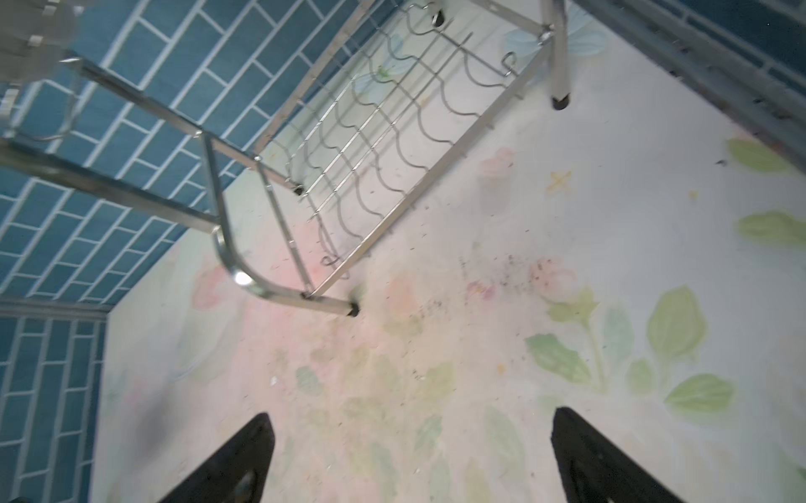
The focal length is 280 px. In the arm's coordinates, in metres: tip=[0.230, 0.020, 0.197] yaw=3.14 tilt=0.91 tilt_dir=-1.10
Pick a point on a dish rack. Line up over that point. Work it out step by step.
Dish rack: at (367, 131)
Going straight down, the gripper lands at: (514, 383)
Offset right in the picture ≈ -0.173 m
Offset up in the picture ≈ 0.318 m
Picture right, in the arm's axes = (cos(yaw), sin(yaw)) = (cos(3.14), sin(3.14)) = (-1.000, 0.002)
Picture up, in the arm's axes = (-sin(yaw), cos(yaw)) = (-0.002, -1.000)
Move = offset right × picture right + offset up × picture up = -0.173 × (-1.000, 0.002) + 0.318 × (-0.002, -1.000) = (0.172, -0.318) m
Target = tip + move = (0.230, 0.020) + (0.172, -0.318) = (0.402, -0.298) m
Length of the move = √(0.172² + (-0.318)²) = 0.362 m
Lined up to begin with (within 0.02 m)? 0.362 ≥ 0.02, so no
